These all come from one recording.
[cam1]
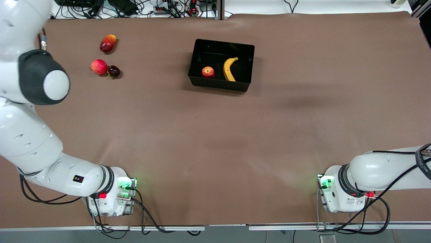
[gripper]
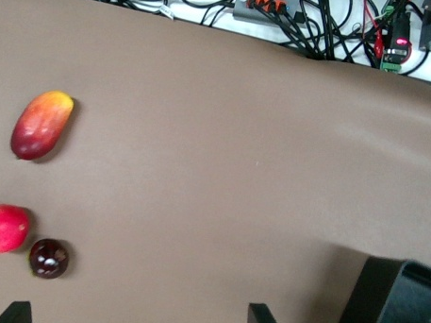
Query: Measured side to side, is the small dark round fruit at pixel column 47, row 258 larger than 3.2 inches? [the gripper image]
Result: no
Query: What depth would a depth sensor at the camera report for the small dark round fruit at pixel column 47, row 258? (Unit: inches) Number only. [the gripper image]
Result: 21
